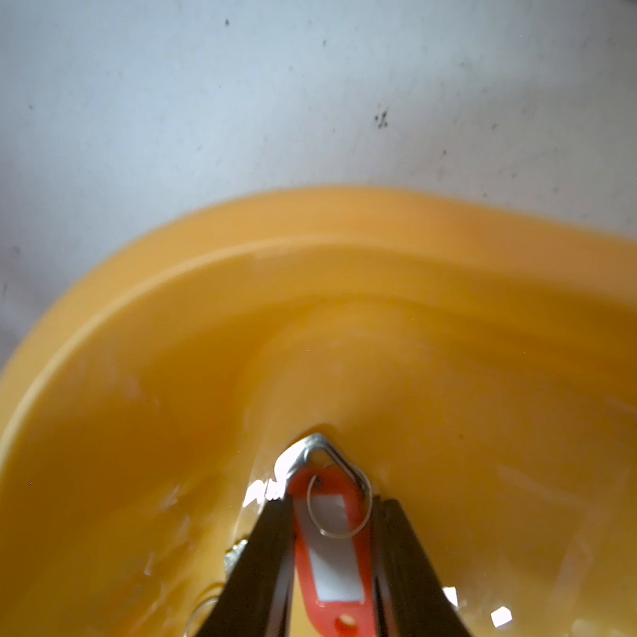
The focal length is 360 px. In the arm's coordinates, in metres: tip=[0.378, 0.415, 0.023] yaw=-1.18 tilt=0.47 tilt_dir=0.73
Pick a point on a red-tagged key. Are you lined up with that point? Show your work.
Red-tagged key: pixel (333, 562)
Where the gripper would land: (342, 521)
Offset right in the picture ≈ -0.001 m
Offset up in the picture ≈ -0.006 m
Picture right, in the arm's axes = (cos(yaw), sin(yaw)) = (cos(-1.18), sin(-1.18)) = (0.381, -0.925)
Picture up, in the arm's axes = (-sin(yaw), cos(yaw)) = (0.925, 0.381)
Move = offset right × picture right + offset up × picture up = -0.001 × (0.381, -0.925) + (-0.006) × (0.925, 0.381) = (-0.006, -0.001) m
Goal = tip + move = (0.378, 0.415) + (-0.006, -0.001) = (0.372, 0.414) m
Length of the move = √((-0.006)² + (-0.001)²) = 0.006 m
Lined up (within 0.02 m)? 0.006 < 0.02, so yes
